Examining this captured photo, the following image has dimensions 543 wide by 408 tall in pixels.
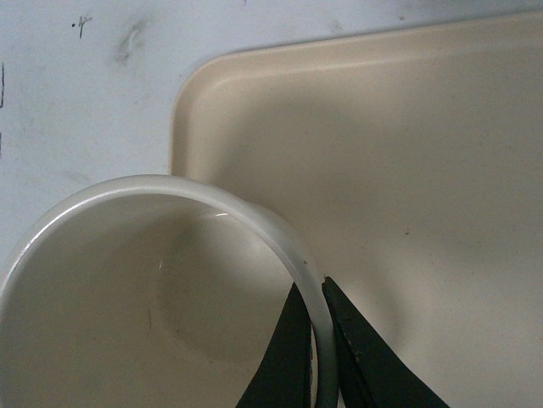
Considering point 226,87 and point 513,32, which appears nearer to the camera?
point 513,32

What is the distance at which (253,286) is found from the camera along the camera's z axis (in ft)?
0.527

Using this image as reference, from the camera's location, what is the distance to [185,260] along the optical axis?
16.6 cm

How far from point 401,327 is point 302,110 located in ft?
0.379

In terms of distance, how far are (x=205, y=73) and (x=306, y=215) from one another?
9.7 cm

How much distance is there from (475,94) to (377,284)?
3.76 inches

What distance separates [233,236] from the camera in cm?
16.4

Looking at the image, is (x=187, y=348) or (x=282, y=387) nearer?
(x=282, y=387)

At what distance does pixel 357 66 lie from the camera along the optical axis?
0.166 metres

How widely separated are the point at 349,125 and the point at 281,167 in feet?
0.131

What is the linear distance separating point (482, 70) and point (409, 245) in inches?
3.30

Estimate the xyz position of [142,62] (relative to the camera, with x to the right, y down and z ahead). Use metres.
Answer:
(-0.082, -0.092, 0.211)

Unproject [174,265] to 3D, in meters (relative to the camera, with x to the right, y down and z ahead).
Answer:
(-0.048, 0.028, 0.166)

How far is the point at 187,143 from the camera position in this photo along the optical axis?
193mm

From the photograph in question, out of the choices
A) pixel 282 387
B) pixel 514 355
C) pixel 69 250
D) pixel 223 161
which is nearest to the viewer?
pixel 282 387

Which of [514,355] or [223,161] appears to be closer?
[514,355]

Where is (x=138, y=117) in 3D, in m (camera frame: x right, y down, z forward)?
(-0.083, -0.056, 0.209)

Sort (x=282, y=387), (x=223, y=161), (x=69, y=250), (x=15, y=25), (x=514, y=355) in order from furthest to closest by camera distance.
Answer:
1. (x=15, y=25)
2. (x=223, y=161)
3. (x=514, y=355)
4. (x=69, y=250)
5. (x=282, y=387)

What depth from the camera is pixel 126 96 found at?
21.3cm

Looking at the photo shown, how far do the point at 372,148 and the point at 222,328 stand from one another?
0.365 feet

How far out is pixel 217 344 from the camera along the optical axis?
0.518 ft

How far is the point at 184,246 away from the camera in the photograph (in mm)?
166

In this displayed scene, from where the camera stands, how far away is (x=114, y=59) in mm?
218
